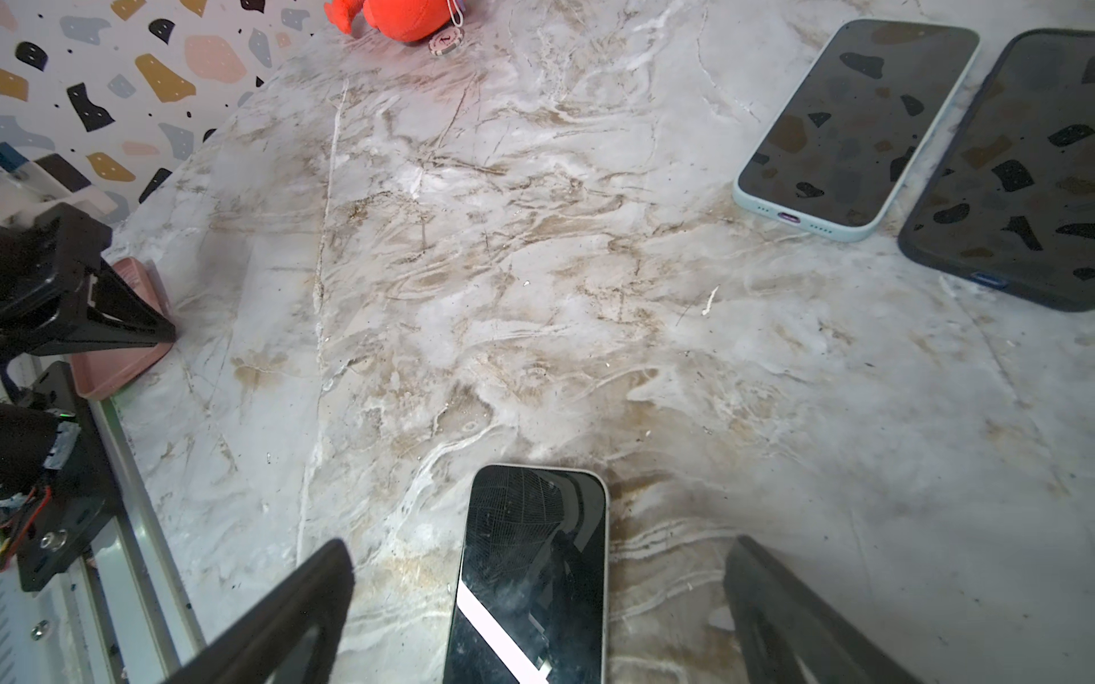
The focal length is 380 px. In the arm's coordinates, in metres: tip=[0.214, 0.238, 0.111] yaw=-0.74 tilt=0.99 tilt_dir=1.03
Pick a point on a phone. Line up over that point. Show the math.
Phone: at (823, 174)
Going straight down, the gripper lands at: (597, 559)
Error right in the picture: about 0.140 m
Error up in the picture: about 0.171 m
Picture right, in the arm's axes = (cos(yaw), sin(yaw)) = (cos(-0.74), sin(-0.74)) = (0.738, -0.674)
Picture up, in the arm's axes = (-sin(yaw), cos(yaw)) = (0.674, 0.738)
Move = error right * picture right + error up * picture up = 0.140 * (0.738, -0.674) + 0.171 * (0.674, 0.738) = (0.219, 0.032) m
Goal = tip + move = (0.214, 0.238) + (0.219, 0.032) = (0.433, 0.270) m
Length of the move = sqrt(0.219^2 + 0.032^2) = 0.221 m
Already lined up (within 0.02 m)? 0.221 >= 0.02, so no
